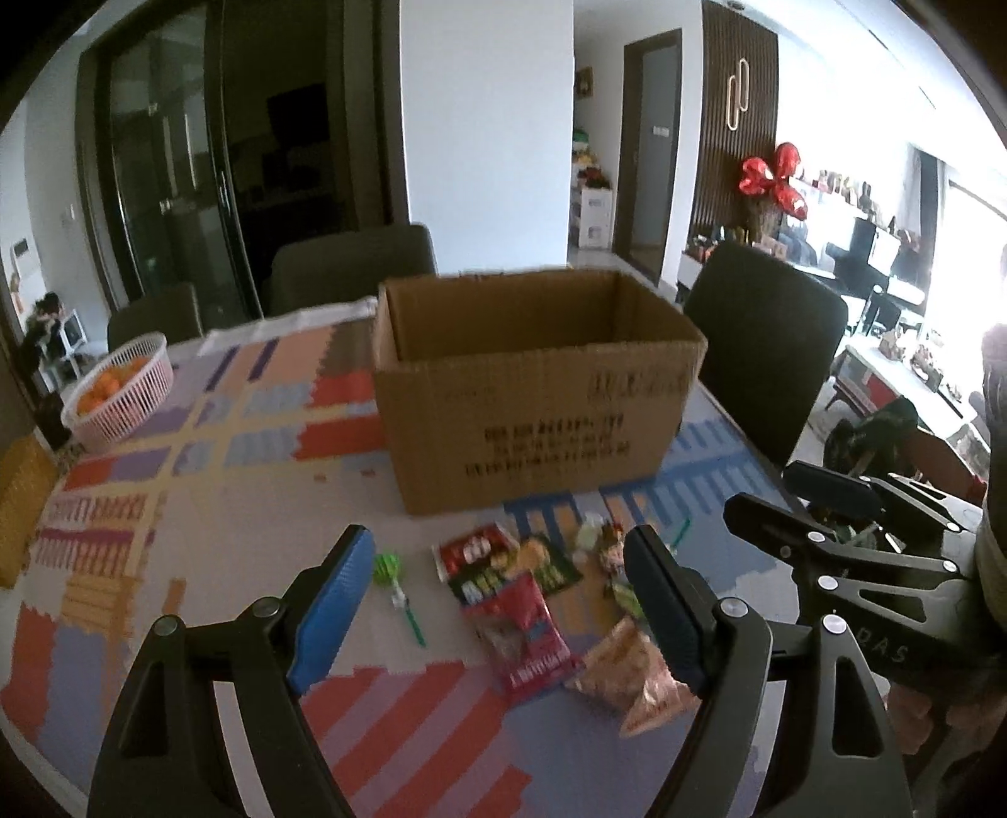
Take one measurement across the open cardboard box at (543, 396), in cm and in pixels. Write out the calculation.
Physical size ~ 20.1 cm
Edges: (529, 270), (554, 494)
Size in pixels = sqrt((554 - 529)**2 + (494 - 270)**2) = 225 px
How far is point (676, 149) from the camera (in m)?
1.912
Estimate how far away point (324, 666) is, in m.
0.069
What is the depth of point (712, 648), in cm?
6.2
